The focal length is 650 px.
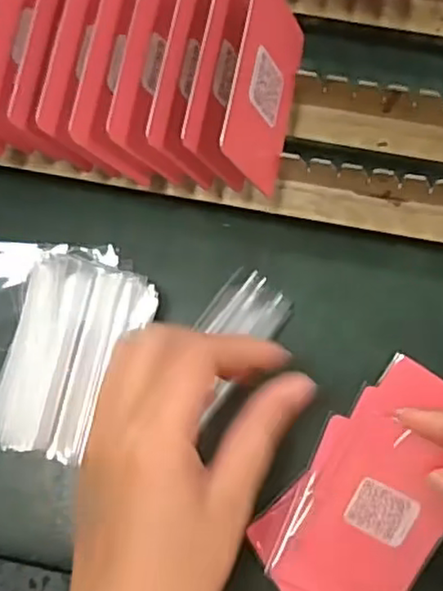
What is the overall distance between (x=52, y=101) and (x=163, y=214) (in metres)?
0.094

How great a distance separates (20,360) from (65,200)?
3.85 inches

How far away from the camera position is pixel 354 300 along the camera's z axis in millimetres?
336

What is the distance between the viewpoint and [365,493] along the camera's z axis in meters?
0.291

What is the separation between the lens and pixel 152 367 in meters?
0.252

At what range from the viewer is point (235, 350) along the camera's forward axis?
260 millimetres

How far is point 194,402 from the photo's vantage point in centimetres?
23.9

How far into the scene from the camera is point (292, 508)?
320 mm

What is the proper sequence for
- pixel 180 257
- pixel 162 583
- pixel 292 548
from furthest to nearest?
pixel 180 257 → pixel 292 548 → pixel 162 583

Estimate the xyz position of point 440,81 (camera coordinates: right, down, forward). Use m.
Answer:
(0.124, -0.119, 0.366)

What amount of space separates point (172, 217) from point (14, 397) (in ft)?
0.417

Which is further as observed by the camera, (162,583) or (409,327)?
(409,327)

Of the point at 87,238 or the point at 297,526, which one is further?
the point at 87,238

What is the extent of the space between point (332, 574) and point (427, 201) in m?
0.193

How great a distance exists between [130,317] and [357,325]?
0.382 ft

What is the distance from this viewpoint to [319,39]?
0.376 meters

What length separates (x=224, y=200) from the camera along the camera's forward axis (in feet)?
1.106

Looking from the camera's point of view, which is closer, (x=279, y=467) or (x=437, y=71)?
(x=279, y=467)

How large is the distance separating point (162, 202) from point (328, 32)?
5.36 inches

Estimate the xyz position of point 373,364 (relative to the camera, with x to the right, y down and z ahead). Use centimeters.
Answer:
(7.9, 3.7, 32.8)

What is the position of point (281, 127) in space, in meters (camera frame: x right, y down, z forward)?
(0.030, -0.079, 0.314)

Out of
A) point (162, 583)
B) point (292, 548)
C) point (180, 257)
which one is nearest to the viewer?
point (162, 583)

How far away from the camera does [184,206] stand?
36.1 centimetres
